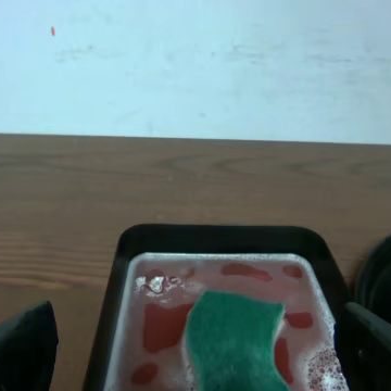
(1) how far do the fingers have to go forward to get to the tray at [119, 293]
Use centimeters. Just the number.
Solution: 15.6
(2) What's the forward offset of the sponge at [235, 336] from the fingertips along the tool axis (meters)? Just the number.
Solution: 0.104
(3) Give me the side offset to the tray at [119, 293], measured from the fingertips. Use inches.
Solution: left by 2.5
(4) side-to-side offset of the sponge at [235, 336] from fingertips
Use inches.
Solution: right by 1.0
